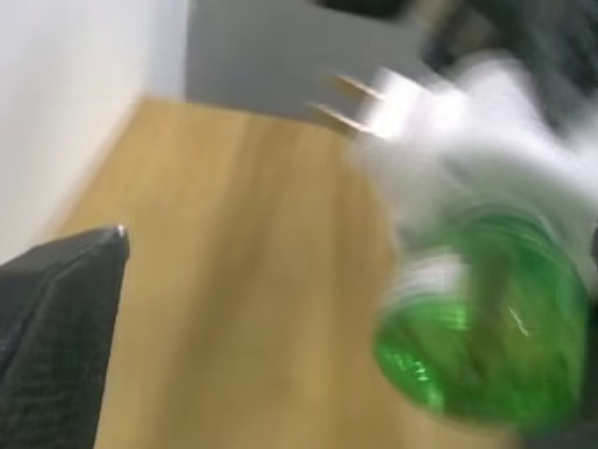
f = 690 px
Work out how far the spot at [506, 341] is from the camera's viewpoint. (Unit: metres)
roughly 0.137 m
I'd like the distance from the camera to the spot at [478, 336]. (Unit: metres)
roughly 0.138 m
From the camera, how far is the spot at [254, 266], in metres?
roughly 0.460 m
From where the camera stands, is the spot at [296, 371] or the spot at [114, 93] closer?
the spot at [296, 371]
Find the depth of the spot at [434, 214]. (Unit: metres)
roughly 0.141 m
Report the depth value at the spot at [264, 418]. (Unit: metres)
roughly 0.363 m
